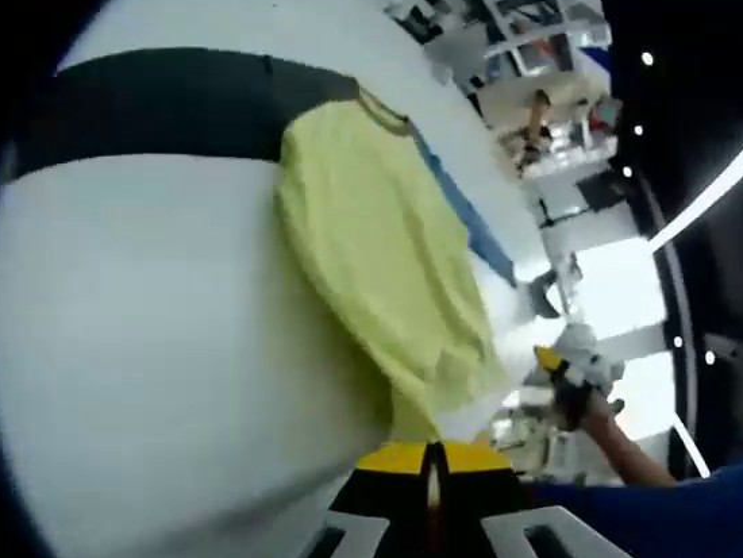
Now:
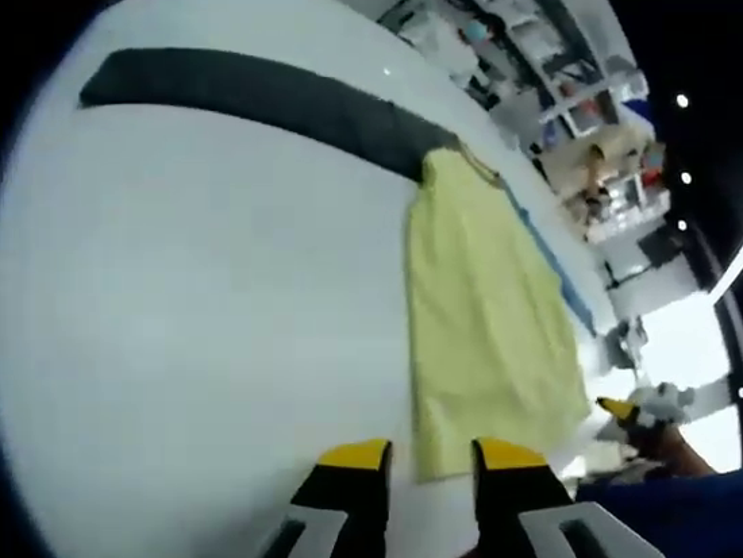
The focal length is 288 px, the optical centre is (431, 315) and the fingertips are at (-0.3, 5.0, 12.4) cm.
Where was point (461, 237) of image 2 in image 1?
[340, 197]
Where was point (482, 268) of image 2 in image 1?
[366, 229]
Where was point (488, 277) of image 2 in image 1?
[372, 238]
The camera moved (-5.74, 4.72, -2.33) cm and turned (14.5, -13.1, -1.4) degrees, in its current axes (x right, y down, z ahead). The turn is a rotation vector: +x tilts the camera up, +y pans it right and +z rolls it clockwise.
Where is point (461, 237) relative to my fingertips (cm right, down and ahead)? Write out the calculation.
Match in image 1: (340, 197)
Lens distortion: too large to triangulate
Estimated depth ~ 25.0 cm
Right of the camera ~ 2.7 cm
Down from the camera ~ -7.0 cm
From the fingertips = (right, down, depth) - fingertips = (2.7, -7.0, 25.0) - (-0.3, 5.0, 12.4) = (3.0, -12.0, 12.6) cm
Between the fingers? no
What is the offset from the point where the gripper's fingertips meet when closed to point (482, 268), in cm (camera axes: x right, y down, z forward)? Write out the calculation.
Match in image 1: (366, 229)
Lens distortion: too large to triangulate
Estimated depth ~ 26.2 cm
Right of the camera ~ 4.8 cm
Down from the camera ~ -4.4 cm
From the fingertips = (right, down, depth) - fingertips = (4.8, -4.4, 26.2) - (-0.3, 5.0, 12.4) = (5.1, -9.4, 13.8) cm
Between the fingers? no
